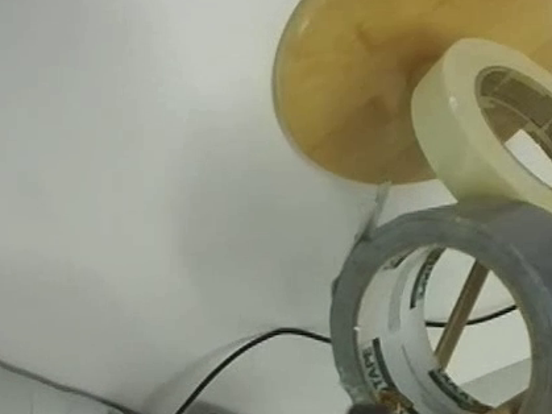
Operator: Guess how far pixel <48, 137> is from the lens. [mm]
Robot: 522
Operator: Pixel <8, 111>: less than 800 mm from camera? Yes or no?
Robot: Yes
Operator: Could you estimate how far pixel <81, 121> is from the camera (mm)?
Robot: 518
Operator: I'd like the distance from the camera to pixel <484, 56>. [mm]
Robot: 465
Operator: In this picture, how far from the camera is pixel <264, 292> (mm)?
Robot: 648
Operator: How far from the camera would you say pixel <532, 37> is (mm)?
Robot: 534
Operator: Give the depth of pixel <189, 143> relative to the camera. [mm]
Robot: 544
